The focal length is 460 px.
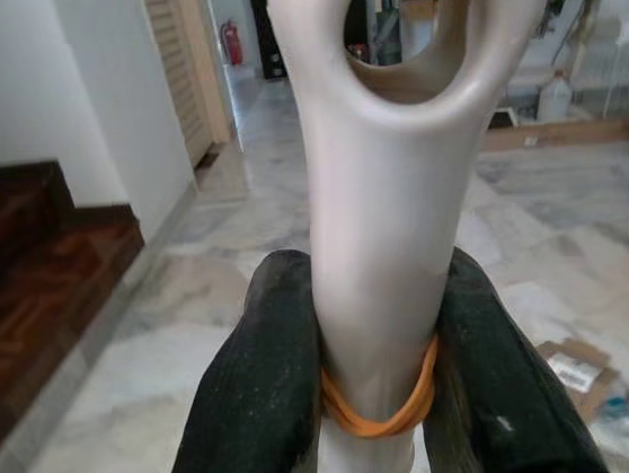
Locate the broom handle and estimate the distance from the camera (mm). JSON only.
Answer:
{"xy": [379, 219], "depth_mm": 59}

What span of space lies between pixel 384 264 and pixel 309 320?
1.6 centimetres

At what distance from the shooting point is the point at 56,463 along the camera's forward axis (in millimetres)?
949

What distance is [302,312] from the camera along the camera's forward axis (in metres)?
0.070

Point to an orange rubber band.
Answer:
(375, 426)

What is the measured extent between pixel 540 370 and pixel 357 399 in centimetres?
2.8

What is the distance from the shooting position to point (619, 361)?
984 mm

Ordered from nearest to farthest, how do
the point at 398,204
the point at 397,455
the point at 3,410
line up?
1. the point at 398,204
2. the point at 397,455
3. the point at 3,410

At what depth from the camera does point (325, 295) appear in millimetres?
68

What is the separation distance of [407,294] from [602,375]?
3.548ft

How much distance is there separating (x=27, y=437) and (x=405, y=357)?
44.65 inches

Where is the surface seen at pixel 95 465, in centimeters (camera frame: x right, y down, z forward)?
(-43.9, 45.9, 93.1)

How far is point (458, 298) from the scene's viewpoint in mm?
73

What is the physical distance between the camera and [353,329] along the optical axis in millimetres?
67

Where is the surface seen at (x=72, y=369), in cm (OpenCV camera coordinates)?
(-57.2, 31.6, 110.5)

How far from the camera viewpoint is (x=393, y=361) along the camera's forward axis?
0.229ft

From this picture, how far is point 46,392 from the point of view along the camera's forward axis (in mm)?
1015

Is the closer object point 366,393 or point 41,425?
point 366,393

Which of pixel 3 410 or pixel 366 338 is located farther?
pixel 3 410
